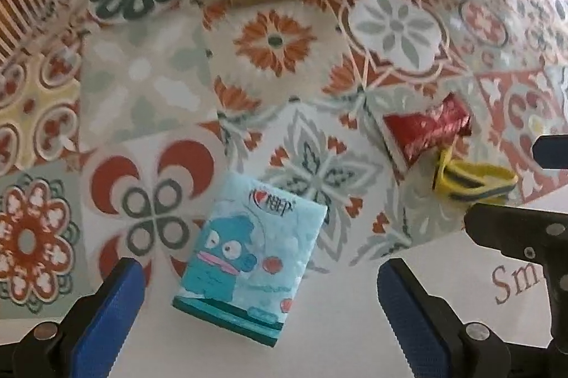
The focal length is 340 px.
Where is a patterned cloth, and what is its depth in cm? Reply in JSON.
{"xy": [96, 153], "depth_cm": 19.6}
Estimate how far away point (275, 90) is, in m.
0.205
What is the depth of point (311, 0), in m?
0.228
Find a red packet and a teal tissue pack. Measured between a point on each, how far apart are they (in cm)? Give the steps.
Red packet: at (408, 133), depth: about 18.2 cm
Teal tissue pack: at (247, 264), depth: about 14.9 cm
Offset across the image: about 11.0 cm
Depth offset = 18.2 - 14.9 = 3.3 cm
Distance = sqrt(offset across the image^2 + depth offset^2) = sqrt(11.0^2 + 3.3^2) = 11.5 cm
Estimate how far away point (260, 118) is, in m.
0.200
